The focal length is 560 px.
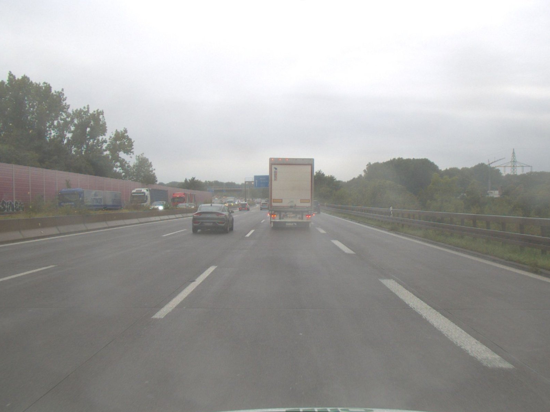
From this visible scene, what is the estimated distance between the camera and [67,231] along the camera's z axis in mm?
26534

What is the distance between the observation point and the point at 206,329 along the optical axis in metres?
6.89

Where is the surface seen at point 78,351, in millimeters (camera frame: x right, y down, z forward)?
(-2065, 1456, 5943)

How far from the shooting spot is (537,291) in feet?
31.8

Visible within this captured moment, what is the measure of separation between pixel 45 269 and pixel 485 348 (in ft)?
34.1

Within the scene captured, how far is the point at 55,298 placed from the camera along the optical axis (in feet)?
29.8

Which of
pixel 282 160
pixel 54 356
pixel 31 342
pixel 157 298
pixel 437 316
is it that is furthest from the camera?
pixel 282 160

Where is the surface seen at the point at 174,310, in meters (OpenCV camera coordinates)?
(-1.46, 1.45, 8.18)

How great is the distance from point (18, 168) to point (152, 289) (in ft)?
205

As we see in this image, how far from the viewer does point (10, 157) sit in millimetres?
72948

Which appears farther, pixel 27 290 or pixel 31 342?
pixel 27 290

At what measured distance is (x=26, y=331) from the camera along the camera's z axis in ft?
22.2

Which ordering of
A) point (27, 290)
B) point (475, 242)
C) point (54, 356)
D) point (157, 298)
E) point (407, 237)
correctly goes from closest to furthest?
point (54, 356) < point (157, 298) < point (27, 290) < point (475, 242) < point (407, 237)

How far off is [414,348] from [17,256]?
13.2 meters

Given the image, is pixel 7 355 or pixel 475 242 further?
pixel 475 242

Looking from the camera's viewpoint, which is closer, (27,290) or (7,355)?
(7,355)

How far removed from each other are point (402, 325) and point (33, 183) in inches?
2766

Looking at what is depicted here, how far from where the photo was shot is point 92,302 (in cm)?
869

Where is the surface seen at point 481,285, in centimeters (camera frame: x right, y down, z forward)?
(396, 145, 1051)

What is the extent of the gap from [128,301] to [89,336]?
2281 millimetres

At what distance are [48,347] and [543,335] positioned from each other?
18.6ft

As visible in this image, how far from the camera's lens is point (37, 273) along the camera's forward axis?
1227 cm

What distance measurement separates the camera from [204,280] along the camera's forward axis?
443 inches
